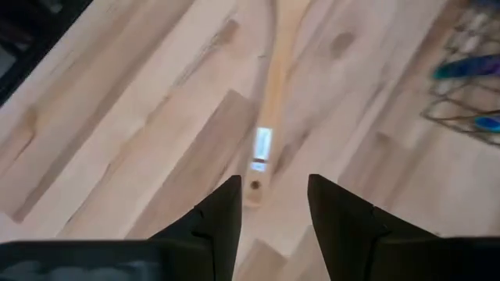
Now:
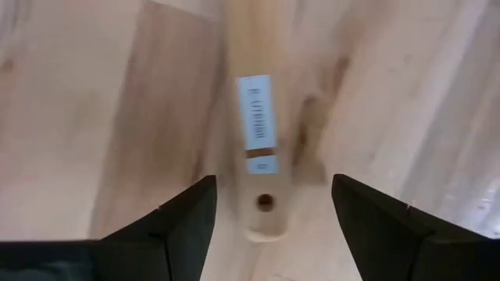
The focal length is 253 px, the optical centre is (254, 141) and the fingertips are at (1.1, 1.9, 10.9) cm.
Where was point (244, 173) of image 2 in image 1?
[249, 168]
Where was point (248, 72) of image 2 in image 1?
[264, 126]
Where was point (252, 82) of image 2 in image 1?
[264, 130]
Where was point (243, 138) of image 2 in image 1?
[253, 152]
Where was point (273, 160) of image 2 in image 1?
[263, 165]
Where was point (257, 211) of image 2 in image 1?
[250, 189]
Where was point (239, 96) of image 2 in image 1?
[257, 134]
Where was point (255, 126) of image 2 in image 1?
[260, 148]
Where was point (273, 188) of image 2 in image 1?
[261, 178]
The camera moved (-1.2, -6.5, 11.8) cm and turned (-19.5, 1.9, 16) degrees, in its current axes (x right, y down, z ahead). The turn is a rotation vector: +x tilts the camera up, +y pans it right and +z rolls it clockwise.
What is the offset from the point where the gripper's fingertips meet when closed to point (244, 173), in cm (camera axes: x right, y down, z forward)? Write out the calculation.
Match in image 1: (249, 168)
Lens distortion: small
Corrected for the turn = (249, 168) rotated by (19.5, -1.9, -16) degrees = (236, 83)
Disparity in y = 83 - 173 = -90 px
Pixels from centre = 83 - 141 = -58 px
Depth = (focal length * move down - pixels from centre * move ahead) / disparity = (253 * (-6.5) - (-58) * 11.8) / (-90) = (-1644.5 - (-684.4)) / (-90) = -960.1 / (-90) = 10.7 cm
Right of the camera = (x - centre x) * depth / focal length = (244 - 254) * 10.7 / 253 = -0.4 cm
Down from the camera = (y - centre y) * depth / focal length = (173 - 141) * 10.7 / 253 = 1.4 cm
Offset = (right, down, depth) - fingertips = (-0.4, 1.4, 10.7) - (1.1, 1.9, 10.9) = (-1.5, -0.5, -0.2) cm
If I closed now, would that point be between the fingertips? yes
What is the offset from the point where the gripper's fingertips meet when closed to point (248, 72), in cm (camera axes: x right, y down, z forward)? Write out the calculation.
Match in image 1: (264, 126)
Lens distortion: small
Corrected for the turn = (264, 126) rotated by (19.5, -1.9, -16) degrees = (238, 34)
Disparity in y = 34 - 72 = -38 px
Pixels from centre = 34 - 141 = -107 px
Depth = (focal length * move down - pixels from centre * move ahead) / disparity = (253 * (-6.5) - (-107) * 11.8) / (-38) = (-1644.5 - (-1262.6)) / (-38) = -381.9 / (-38) = 10.0 cm
Right of the camera = (x - centre x) * depth / focal length = (248 - 254) * 10.0 / 253 = -0.2 cm
Down from the camera = (y - centre y) * depth / focal length = (72 - 141) * 10.0 / 253 = -2.7 cm
Offset = (right, down, depth) - fingertips = (-0.2, -2.7, 10.0) - (1.1, 1.9, 10.9) = (-1.3, -4.6, -0.9) cm
If I closed now, would that point be between the fingertips? no
